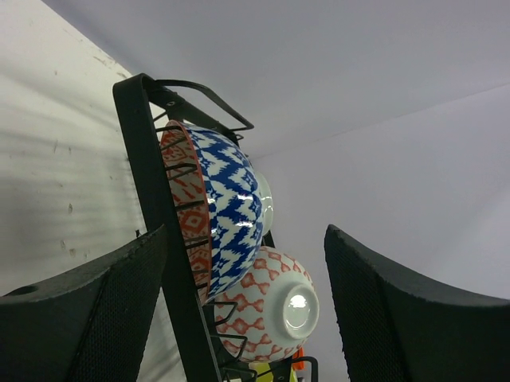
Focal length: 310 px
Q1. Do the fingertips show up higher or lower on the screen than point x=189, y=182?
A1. lower

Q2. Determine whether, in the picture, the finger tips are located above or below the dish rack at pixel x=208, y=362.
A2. above

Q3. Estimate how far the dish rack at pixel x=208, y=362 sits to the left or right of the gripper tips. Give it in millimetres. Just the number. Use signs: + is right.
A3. -20

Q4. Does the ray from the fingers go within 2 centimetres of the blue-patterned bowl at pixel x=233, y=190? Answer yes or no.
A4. yes

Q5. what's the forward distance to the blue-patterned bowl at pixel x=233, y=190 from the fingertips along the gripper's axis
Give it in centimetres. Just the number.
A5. 2.9

